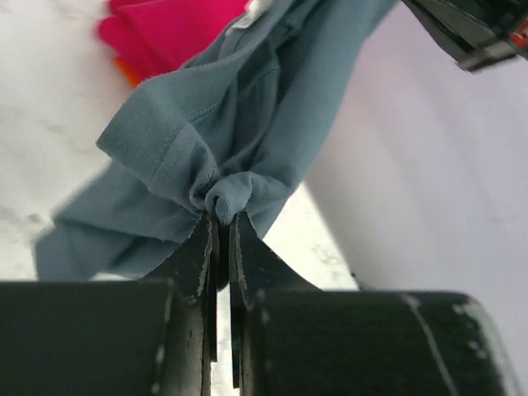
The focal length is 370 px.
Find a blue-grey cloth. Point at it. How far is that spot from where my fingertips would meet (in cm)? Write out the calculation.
Where the fingertips would meet: pixel (225, 216), depth ≈ 14.9 cm
Blue-grey cloth: pixel (220, 135), depth ≈ 17.3 cm
Forward = object depth - fingertip depth = 17.3 - 14.9 = 2.4 cm
Right of the fingertips ≈ -0.2 cm
Down from the fingertips ≈ -3.4 cm
Distance = √(forward² + right² + down²) = √(2.4² + (-0.2)² + (-3.4)²) = 4.2 cm
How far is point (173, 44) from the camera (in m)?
0.427
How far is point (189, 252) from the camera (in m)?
0.096
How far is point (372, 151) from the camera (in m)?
0.623
